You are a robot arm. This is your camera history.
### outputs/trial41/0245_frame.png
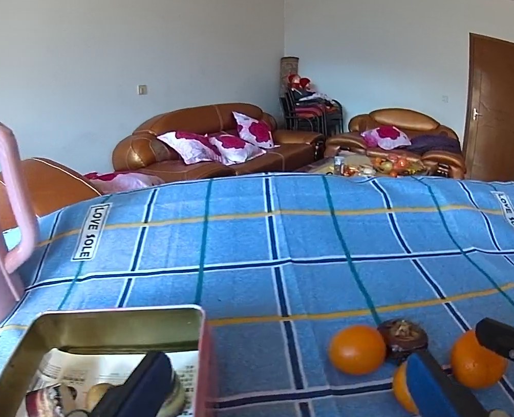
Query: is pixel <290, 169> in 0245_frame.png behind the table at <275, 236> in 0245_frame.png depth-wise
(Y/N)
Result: Y
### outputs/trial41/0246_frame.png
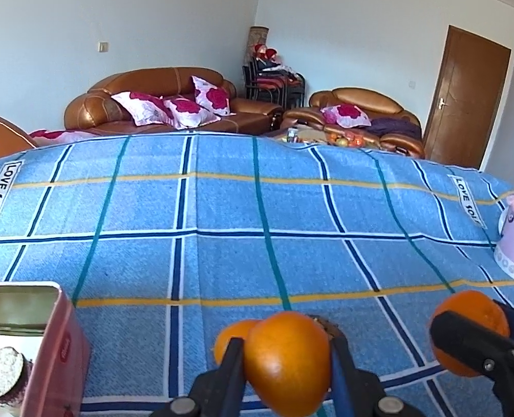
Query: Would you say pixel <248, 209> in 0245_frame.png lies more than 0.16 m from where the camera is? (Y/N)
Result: Y
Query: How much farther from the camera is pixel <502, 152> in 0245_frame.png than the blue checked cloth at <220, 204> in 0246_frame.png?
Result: 2.85 m
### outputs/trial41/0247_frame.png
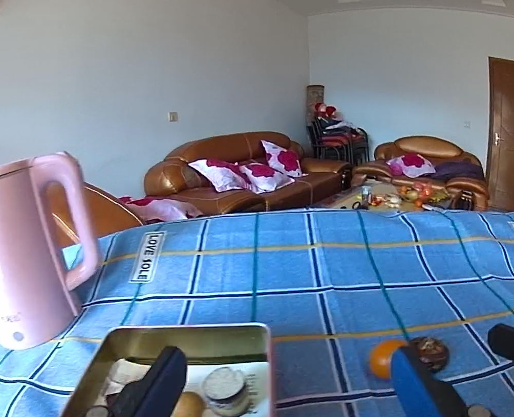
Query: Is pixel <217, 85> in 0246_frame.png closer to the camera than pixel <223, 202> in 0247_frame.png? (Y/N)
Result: N
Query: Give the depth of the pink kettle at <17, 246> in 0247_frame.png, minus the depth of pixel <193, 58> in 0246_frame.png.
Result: -2.95 m
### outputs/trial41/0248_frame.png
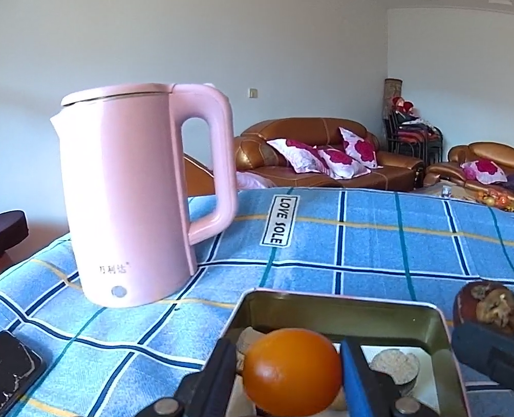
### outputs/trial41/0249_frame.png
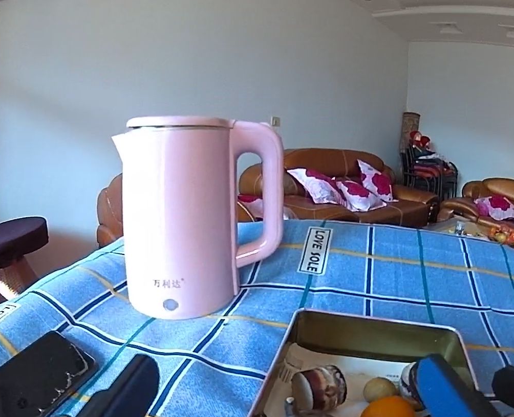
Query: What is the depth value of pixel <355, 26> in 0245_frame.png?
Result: 3.65 m
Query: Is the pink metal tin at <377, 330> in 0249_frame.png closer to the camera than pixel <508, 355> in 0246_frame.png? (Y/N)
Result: N
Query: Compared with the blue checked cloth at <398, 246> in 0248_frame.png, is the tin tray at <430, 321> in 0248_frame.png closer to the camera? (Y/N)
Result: Y
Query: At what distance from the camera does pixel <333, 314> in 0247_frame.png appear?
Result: 0.31 m
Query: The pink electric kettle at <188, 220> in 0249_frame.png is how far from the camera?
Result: 0.31 m
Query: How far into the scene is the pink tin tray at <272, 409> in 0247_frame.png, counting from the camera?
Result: 0.16 m
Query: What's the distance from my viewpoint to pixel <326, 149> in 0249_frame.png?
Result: 3.04 m
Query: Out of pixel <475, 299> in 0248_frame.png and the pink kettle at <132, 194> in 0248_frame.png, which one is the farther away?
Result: The pink kettle at <132, 194> in 0248_frame.png
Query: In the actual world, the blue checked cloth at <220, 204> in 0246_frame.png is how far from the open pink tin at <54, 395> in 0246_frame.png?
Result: 0.22 m
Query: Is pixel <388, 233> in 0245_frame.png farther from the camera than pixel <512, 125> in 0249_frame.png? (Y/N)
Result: N
